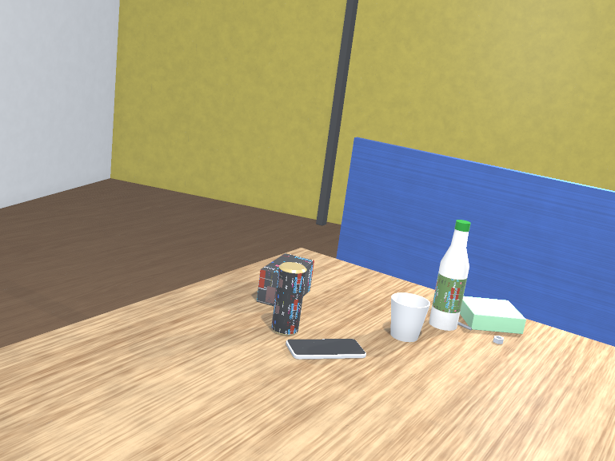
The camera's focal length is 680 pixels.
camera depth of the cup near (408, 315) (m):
1.3
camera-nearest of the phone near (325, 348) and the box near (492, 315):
phone
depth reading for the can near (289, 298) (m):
1.3
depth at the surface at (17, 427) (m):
0.9
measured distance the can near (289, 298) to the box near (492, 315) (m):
0.5
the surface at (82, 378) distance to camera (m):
1.1
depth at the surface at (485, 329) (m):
1.5
